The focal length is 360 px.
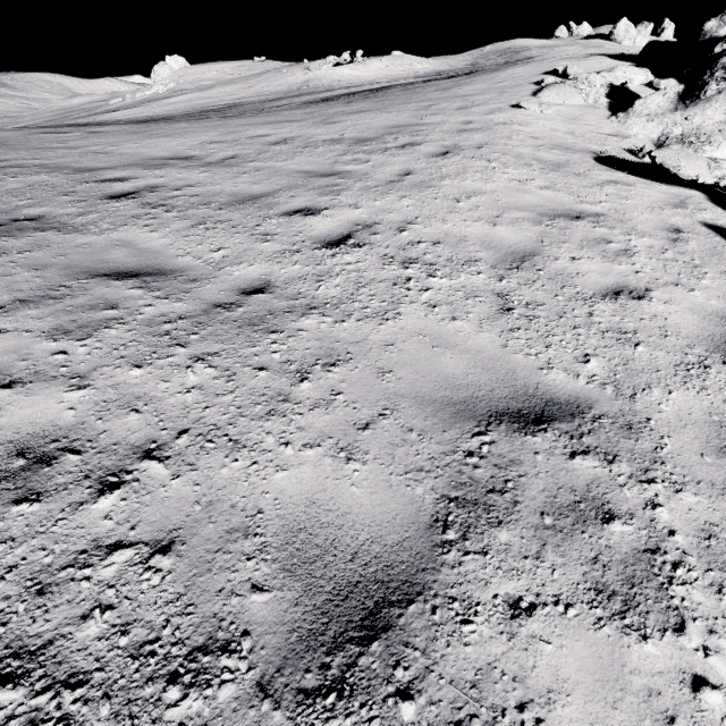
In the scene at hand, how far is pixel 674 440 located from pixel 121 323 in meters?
4.35

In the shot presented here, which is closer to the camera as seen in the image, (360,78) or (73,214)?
(73,214)

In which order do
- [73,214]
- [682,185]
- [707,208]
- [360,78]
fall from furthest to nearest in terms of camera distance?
[360,78], [682,185], [707,208], [73,214]

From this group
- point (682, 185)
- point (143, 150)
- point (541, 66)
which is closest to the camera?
point (682, 185)

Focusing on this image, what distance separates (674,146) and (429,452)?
36.4 ft

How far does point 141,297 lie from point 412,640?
3582 mm

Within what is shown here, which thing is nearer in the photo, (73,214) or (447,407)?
(447,407)

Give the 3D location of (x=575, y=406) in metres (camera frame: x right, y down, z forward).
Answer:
(1.56, 0.32, 2.67)

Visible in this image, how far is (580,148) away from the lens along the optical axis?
8.09 meters

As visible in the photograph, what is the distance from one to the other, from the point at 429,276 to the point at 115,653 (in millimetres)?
3740

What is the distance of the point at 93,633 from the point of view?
1.47 meters

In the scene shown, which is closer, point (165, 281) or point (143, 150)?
point (165, 281)

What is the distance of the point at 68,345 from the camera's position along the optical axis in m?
2.87

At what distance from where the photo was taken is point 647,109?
9.55m

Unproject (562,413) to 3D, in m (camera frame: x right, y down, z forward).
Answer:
(1.43, 0.36, 2.61)

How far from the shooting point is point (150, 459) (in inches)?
82.8

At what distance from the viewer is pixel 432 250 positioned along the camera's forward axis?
4398 mm

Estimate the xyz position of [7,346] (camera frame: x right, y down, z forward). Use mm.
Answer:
(-2761, -128, 2818)

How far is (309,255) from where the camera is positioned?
4.31 m

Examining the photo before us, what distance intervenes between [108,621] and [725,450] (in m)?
3.63

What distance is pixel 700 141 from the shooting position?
28.0 ft

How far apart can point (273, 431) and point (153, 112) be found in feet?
133

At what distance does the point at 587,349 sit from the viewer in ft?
10.5
